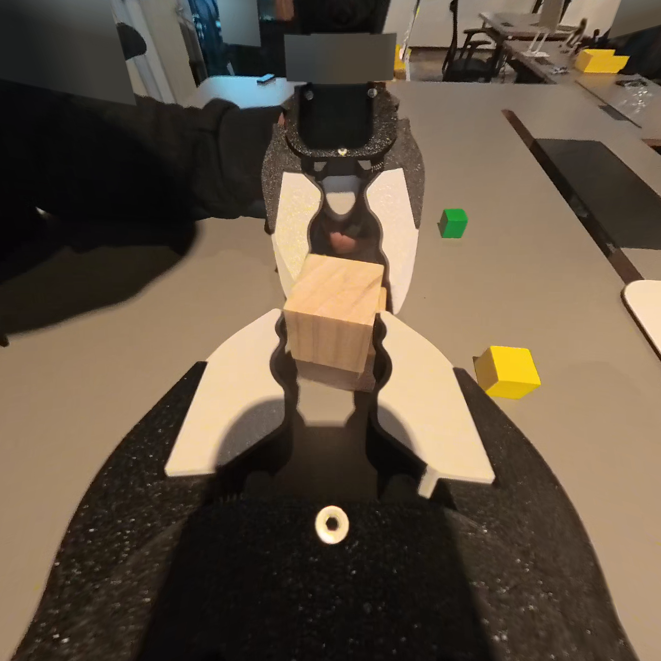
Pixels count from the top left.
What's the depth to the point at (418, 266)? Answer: approximately 26.2 centimetres
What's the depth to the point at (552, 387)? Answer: approximately 19.3 centimetres
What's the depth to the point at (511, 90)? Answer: approximately 55.2 centimetres
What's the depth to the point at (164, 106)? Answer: approximately 26.8 centimetres
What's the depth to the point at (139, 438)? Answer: approximately 6.7 centimetres
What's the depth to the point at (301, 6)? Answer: approximately 12.0 centimetres
